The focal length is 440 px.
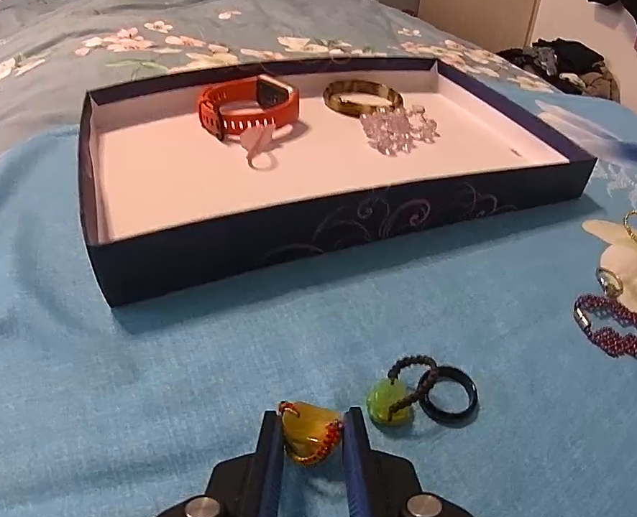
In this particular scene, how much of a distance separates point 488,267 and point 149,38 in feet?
2.463

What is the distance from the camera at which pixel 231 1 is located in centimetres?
114.3

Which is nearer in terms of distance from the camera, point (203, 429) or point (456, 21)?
point (203, 429)

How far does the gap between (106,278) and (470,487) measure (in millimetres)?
148

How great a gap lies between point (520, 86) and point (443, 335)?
0.783 metres

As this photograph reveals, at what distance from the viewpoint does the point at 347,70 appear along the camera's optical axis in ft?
1.128

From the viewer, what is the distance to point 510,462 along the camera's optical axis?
0.420ft

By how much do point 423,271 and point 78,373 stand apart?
0.149 meters

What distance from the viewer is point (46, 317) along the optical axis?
15.5cm

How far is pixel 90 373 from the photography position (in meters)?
0.140

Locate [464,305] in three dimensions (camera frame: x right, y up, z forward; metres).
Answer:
(0.063, -0.019, 0.182)

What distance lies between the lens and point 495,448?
13.2 cm

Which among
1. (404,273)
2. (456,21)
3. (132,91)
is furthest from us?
(456,21)

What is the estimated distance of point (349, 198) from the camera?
183mm

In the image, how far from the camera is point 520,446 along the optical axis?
0.133m

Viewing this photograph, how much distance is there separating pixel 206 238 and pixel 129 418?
0.071m

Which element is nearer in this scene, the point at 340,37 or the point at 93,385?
the point at 93,385

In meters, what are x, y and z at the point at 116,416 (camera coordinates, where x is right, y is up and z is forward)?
(-0.067, -0.051, 0.129)

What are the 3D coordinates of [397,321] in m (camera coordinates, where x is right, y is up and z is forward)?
(0.031, -0.024, 0.172)

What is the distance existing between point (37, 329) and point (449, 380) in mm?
162

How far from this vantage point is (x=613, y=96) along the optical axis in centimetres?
140.4

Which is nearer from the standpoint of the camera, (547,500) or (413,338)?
(547,500)

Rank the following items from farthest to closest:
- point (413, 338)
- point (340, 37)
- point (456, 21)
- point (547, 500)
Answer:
point (456, 21)
point (340, 37)
point (413, 338)
point (547, 500)
